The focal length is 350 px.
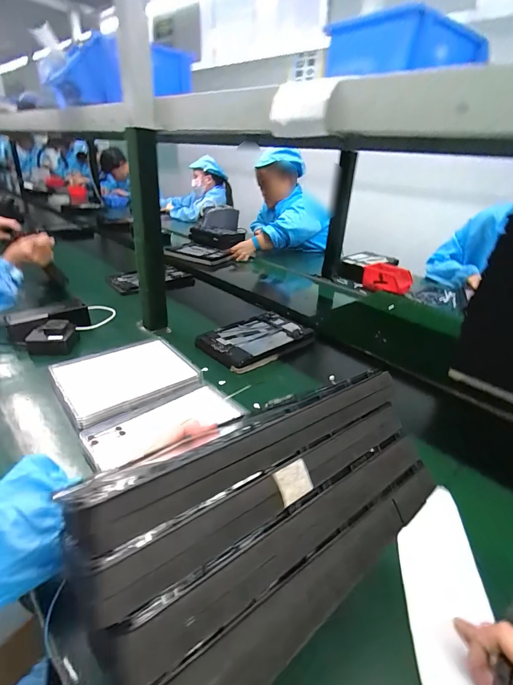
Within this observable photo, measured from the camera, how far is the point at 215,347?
2.365ft

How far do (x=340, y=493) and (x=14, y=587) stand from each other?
276 millimetres

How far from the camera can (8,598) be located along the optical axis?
28.6cm

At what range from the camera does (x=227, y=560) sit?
18.3 cm

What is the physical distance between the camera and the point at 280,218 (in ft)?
4.83

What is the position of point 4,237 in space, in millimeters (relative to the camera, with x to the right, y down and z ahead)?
(-698, -292, 972)

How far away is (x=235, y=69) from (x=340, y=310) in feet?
4.04

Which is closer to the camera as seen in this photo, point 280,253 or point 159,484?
point 159,484

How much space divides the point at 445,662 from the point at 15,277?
0.98m

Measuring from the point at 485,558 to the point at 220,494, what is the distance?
14.44 inches

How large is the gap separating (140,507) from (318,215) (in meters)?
1.48

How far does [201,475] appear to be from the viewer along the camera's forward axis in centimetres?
18.9

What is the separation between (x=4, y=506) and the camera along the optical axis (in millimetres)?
293

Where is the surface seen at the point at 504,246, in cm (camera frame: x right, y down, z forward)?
(42.3, -16.3, 59.9)

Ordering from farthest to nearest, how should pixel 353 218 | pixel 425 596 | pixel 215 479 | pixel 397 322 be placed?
pixel 353 218
pixel 397 322
pixel 425 596
pixel 215 479

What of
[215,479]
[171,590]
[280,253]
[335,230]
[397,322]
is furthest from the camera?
[280,253]

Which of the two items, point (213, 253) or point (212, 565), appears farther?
point (213, 253)

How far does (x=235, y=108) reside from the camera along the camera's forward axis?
0.57m

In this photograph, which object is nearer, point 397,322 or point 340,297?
point 397,322

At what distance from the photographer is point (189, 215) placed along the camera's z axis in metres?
2.01

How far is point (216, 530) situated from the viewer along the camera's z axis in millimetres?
186

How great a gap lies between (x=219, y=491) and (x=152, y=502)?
0.04m

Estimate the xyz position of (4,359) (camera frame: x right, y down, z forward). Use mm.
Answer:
(-490, 33, 683)
